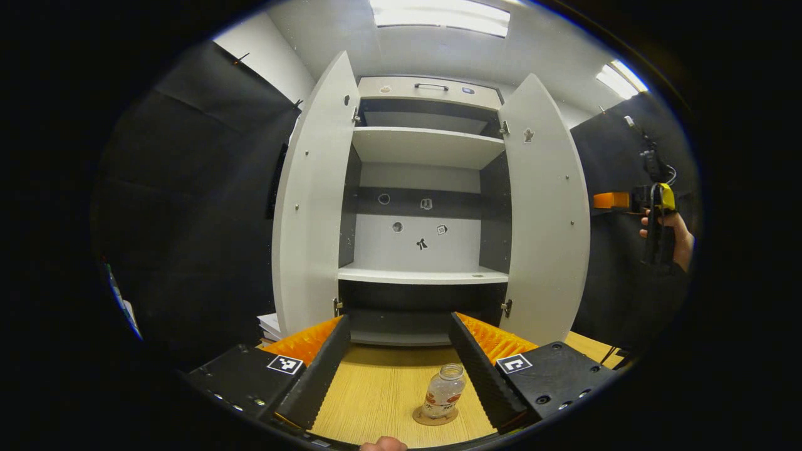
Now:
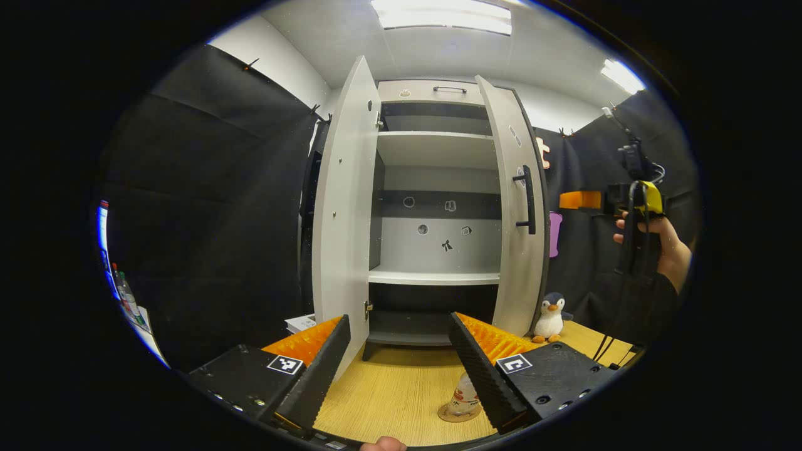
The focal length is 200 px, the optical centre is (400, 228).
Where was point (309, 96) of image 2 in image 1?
[293, 91]
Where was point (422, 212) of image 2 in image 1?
[397, 209]
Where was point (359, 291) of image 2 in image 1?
[327, 288]
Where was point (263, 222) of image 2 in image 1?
[239, 217]
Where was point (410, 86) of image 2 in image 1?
[391, 83]
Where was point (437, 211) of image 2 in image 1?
[412, 209]
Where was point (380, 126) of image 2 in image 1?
[356, 121]
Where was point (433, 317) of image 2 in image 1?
[409, 316]
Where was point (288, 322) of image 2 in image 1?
[260, 318]
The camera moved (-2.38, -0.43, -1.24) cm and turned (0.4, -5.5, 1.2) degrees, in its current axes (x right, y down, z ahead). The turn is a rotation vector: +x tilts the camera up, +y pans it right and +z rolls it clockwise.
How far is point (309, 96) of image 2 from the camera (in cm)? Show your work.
Match in image 1: (293, 91)
Lens distortion: too large to triangulate
Depth ~ 158.9 cm
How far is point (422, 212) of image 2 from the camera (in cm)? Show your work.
Match in image 1: (397, 209)
Lens distortion: small
Corrected for the turn = (397, 209) rotated by (-0.4, 5.5, -1.2) degrees = (416, 210)
Parallax in x = 416 - 422 = -6 px, too small to triangulate
Depth ~ 74.0 cm
